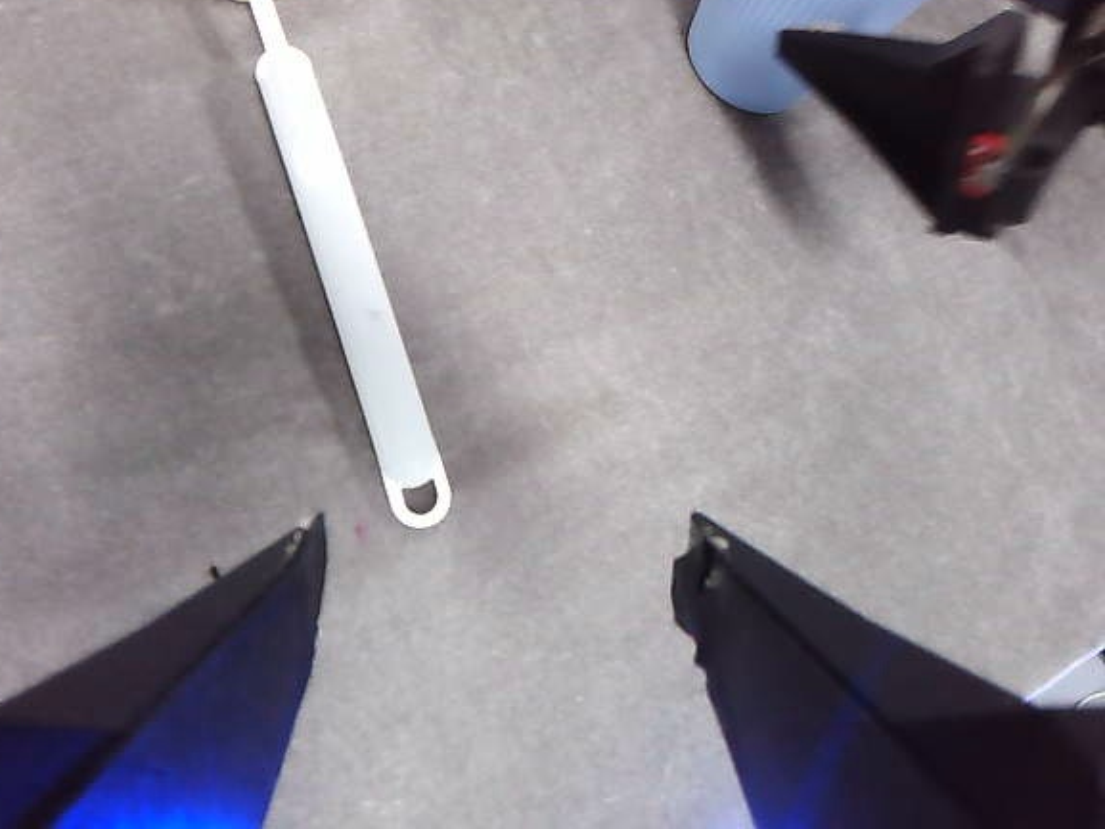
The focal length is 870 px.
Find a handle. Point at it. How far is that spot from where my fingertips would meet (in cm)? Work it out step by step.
Where the fingertips would meet: pixel (506, 546), depth ≈ 13.3 cm
Handle: pixel (311, 154), depth ≈ 29.0 cm
Forward = object depth − fingertip depth = 29.0 − 13.3 = 15.7 cm
Right of the fingertips ≈ -6.5 cm
Down from the fingertips ≈ -9.9 cm
Distance = √(forward² + right² + down²) = √(15.7² + (-6.5)² + (-9.9)²) = 19.7 cm
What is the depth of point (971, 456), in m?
0.324
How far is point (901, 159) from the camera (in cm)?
29.1
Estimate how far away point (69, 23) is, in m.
0.300
